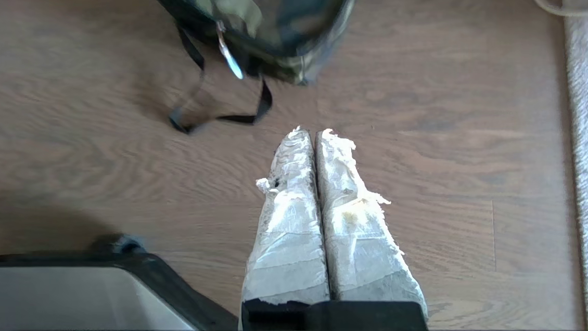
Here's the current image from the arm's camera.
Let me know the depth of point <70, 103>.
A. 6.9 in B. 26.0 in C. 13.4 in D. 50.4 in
B.
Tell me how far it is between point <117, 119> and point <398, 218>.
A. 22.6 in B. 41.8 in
A.
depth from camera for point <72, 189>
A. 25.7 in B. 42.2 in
A.
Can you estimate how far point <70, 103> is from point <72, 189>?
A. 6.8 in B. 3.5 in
A.
